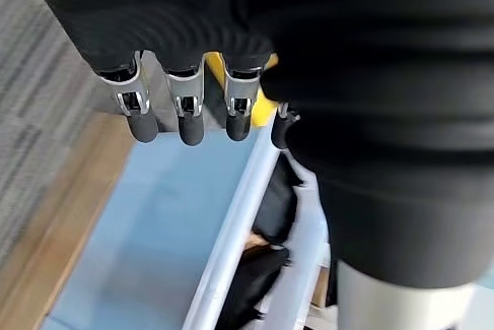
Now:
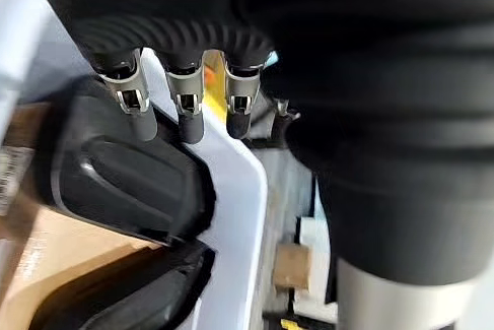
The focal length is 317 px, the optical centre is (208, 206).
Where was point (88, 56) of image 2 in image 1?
on the gripper
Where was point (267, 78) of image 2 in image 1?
on the gripper
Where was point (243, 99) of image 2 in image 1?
on the gripper
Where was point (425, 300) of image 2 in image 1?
on the gripper
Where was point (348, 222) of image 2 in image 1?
on the gripper
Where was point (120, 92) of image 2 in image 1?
on the gripper
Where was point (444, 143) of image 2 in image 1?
on the gripper
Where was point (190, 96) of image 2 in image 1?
on the gripper
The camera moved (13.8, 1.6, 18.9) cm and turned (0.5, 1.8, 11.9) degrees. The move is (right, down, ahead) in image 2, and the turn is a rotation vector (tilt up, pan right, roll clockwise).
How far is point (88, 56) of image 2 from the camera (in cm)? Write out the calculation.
In image 1: it moves with the camera, so can't triangulate
Depth by eye ≈ 9.9 cm
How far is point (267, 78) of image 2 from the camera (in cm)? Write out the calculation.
In image 1: it moves with the camera, so can't triangulate
Depth by eye ≈ 6.8 cm
